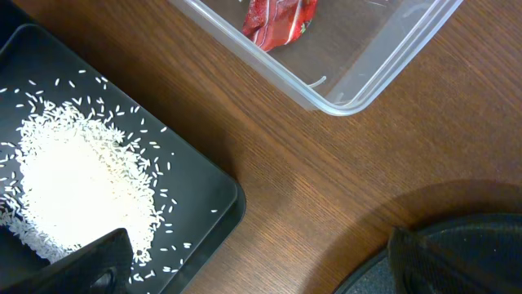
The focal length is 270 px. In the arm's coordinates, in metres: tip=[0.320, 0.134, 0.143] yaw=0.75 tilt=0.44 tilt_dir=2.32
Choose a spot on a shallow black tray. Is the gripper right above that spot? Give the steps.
Shallow black tray: at (38, 60)
Where the gripper would land: (259, 180)
Offset right in the image: about -0.200 m
Offset up in the image: about 0.107 m
Image right, in the arm's axes = (cos(yaw), sin(yaw)) = (cos(0.75), sin(0.75)) = (0.732, 0.682)
Image up, in the arm's axes = (-sin(yaw), cos(yaw)) = (-0.682, 0.732)
Move = offset right * image right + offset up * image up = -0.200 * (0.732, 0.682) + 0.107 * (-0.682, 0.732) = (-0.219, -0.058) m
Target = tip + move = (0.320, 0.134) + (-0.219, -0.058) = (0.101, 0.076) m
Length of the move = sqrt((-0.219)^2 + (-0.058)^2) = 0.227 m
Lined up (within 0.02 m)? 0.227 >= 0.02, so no
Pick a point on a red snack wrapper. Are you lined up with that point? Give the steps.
Red snack wrapper: at (278, 20)
Where the gripper would land: (259, 180)
Offset right in the image: about 0.014 m
Offset up in the image: about 0.136 m
Image right, in the arm's axes = (cos(yaw), sin(yaw)) = (cos(0.75), sin(0.75)) = (0.732, 0.682)
Image up, in the arm's axes = (-sin(yaw), cos(yaw)) = (-0.682, 0.732)
Move = offset right * image right + offset up * image up = 0.014 * (0.732, 0.682) + 0.136 * (-0.682, 0.732) = (-0.083, 0.109) m
Target = tip + move = (0.320, 0.134) + (-0.083, 0.109) = (0.237, 0.243) m
Length of the move = sqrt((-0.083)^2 + 0.109^2) = 0.137 m
Lined up (within 0.02 m)? 0.137 >= 0.02, so no
